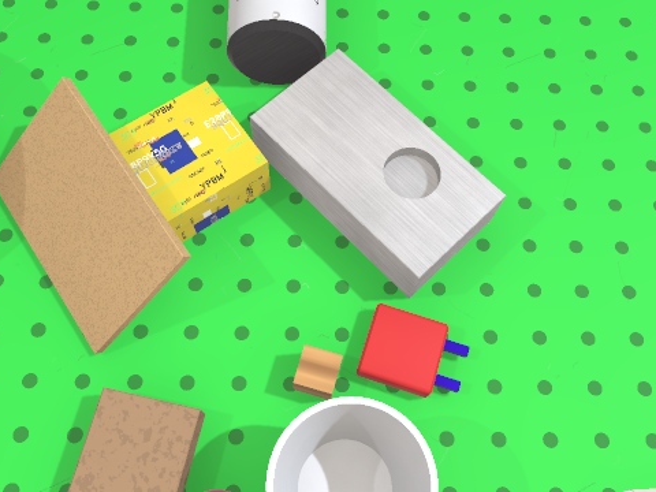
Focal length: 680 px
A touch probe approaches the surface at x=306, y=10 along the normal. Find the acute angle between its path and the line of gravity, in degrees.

38

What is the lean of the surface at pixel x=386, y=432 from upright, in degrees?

10

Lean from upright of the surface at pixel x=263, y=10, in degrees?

77

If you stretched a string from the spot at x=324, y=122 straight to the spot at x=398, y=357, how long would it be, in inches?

6

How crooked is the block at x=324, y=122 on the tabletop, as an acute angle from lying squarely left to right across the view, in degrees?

46

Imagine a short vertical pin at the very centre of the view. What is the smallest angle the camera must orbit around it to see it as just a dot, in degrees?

22

